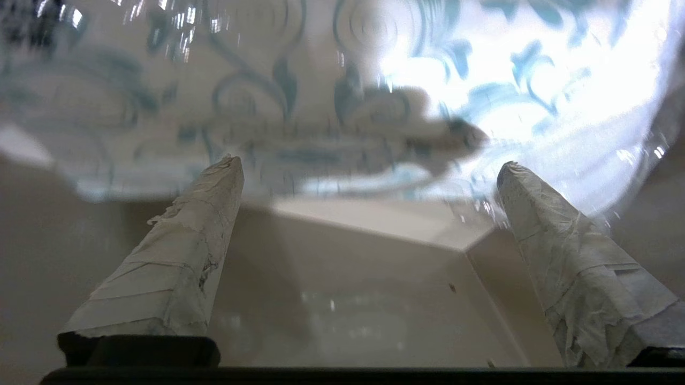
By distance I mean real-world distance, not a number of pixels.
the point at (448, 283) / the point at (511, 347) distance	7.0 cm.
camera-to-point at (448, 283) distance	29.0 cm.
depth at the point at (511, 347)	27.6 cm.
distance between the point at (514, 356) and the point at (448, 273)	8.1 cm.
the point at (514, 356) depth value	27.3 cm.
the point at (448, 273) depth	29.8 cm.
